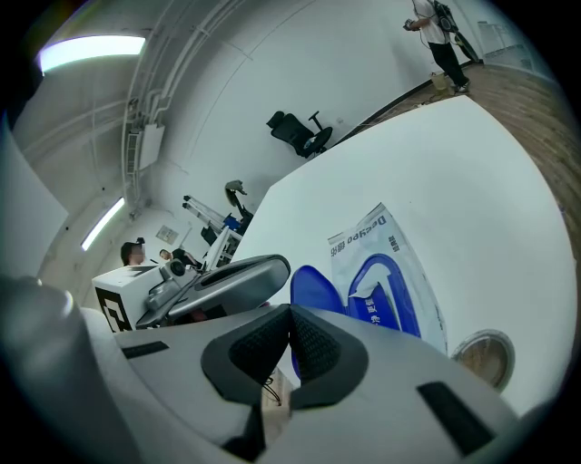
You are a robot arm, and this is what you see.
Q: Say the depth of point (x=279, y=155).
A: 2.25 m
Q: Guess how far point (x=306, y=188) is from the lens.
A: 0.43 m
Q: Point (x=226, y=128) further away than point (x=327, y=163)? Return a boolean.
A: true
Q: What's the range from the camera to point (x=234, y=205)?
A: 2.36 m
Q: Need depth of point (x=361, y=123) from the camera.
A: 1.73 m
Q: Tell me the distance from the viewpoint to point (x=279, y=158).
A: 2.29 m
